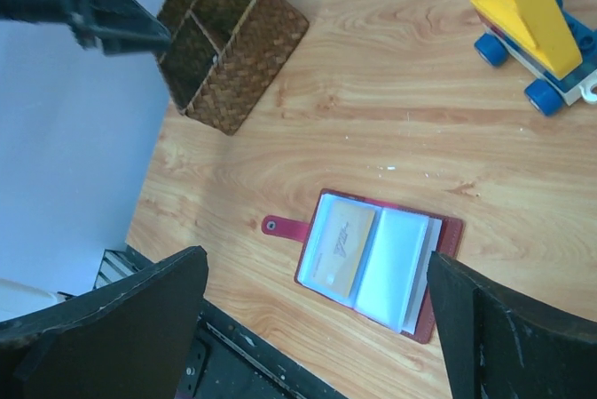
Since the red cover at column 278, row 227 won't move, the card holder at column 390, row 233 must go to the left in the image to meet it.
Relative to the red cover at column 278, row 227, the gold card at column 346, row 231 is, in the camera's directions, 7.0 cm right, 0.3 cm down and 3.4 cm back.
